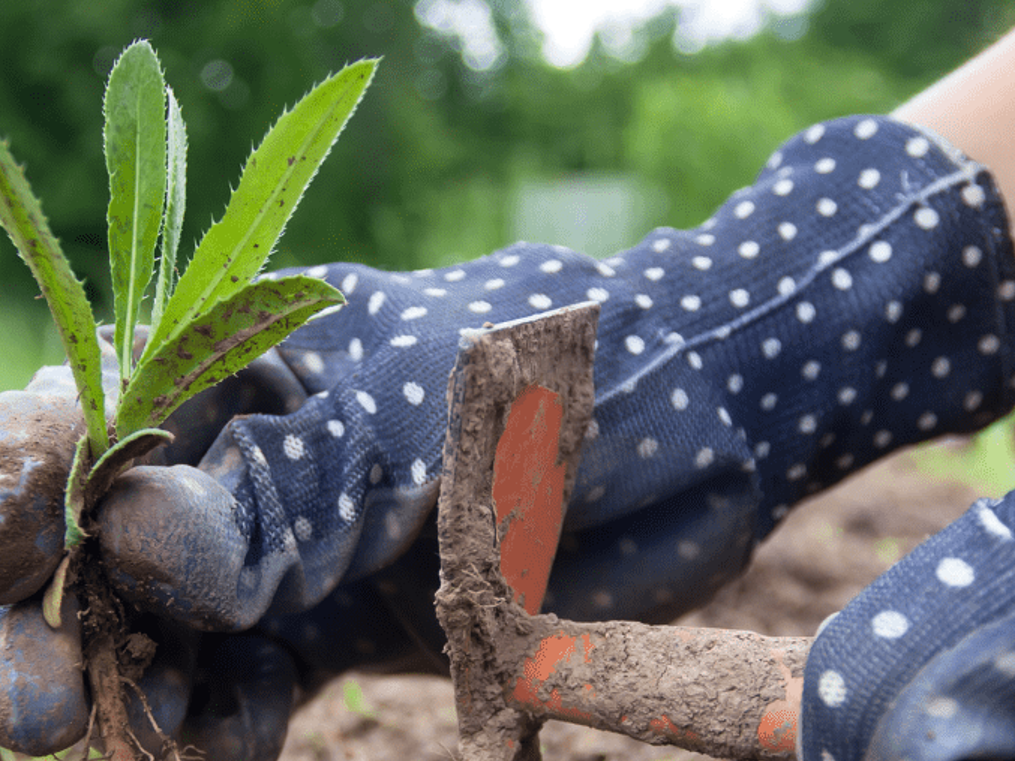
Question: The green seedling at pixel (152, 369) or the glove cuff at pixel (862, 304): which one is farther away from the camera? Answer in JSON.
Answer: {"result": "glove cuff"}

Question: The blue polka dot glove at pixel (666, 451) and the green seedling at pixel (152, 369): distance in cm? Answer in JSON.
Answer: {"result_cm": 12.1}

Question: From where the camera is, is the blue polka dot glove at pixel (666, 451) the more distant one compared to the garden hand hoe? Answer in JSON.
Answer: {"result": true}

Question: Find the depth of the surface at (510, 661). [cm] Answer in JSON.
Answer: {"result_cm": 22.9}

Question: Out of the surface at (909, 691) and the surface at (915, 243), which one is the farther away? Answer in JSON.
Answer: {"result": "surface at (915, 243)"}

